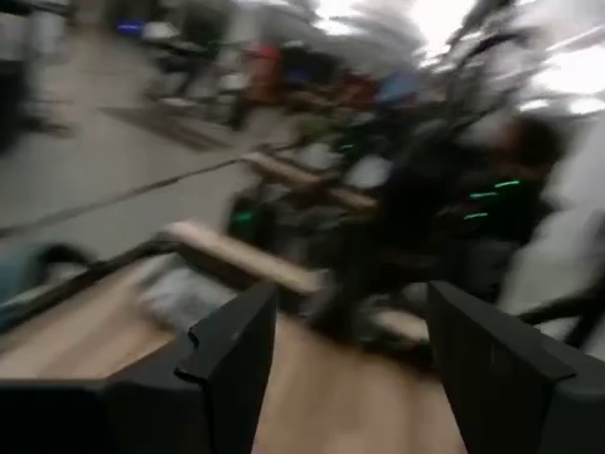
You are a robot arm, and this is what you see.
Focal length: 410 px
Operator: Guess how far pixel (97, 163) is from the lens. (Unit: feet)
Robot: 11.5
Operator: Between pixel (101, 71) and pixel (129, 222), what's closest to the camera?
Robot: pixel (129, 222)
Operator: How far does the camera sit from pixel (295, 327) (feet)?
Robot: 2.3
Operator: Estimate the real-world distance between pixel (101, 71) and pixel (10, 63). (Unit: feet)
Robot: 10.1
Operator: Which of pixel (188, 92) or pixel (10, 63) is the shorter distance from the camera?
Robot: pixel (10, 63)
Operator: What is the depth value of pixel (8, 126) (feet)?
Robot: 10.3
Operator: If you stretched a string from pixel (97, 163) straight to pixel (295, 327), how long would it be (feet)?
Robot: 11.0
